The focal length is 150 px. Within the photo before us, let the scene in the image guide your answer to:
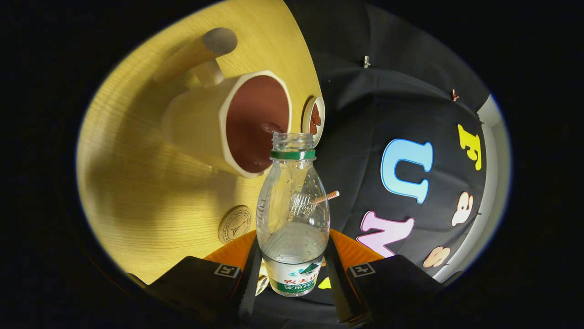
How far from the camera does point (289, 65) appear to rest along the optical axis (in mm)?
317

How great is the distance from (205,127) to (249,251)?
0.10 meters

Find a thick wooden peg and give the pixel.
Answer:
[200,50]

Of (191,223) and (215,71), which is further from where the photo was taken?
(191,223)

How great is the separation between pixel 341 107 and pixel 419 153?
18.96 inches

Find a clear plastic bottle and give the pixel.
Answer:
(293,214)

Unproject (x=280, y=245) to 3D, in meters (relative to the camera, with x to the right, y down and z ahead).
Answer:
(-0.012, 0.061, 0.095)

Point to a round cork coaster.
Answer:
(234,224)

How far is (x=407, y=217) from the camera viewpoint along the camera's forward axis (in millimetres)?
508

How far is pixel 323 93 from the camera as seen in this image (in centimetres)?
74.2

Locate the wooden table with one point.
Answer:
(150, 192)

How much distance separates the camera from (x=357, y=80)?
0.66 m

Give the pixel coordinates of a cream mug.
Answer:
(228, 123)

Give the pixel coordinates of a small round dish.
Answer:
(314, 119)

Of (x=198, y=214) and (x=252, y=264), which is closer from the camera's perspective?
(x=252, y=264)

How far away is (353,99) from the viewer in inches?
26.81

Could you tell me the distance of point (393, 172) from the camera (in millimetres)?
560

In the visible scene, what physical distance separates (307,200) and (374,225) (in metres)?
0.61

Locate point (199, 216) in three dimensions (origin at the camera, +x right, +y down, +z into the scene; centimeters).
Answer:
(-11.5, 6.3, 14.2)

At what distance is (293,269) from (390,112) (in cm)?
82.6

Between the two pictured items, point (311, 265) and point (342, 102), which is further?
point (342, 102)

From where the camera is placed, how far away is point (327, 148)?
2.187ft

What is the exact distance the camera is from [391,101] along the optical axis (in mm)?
611
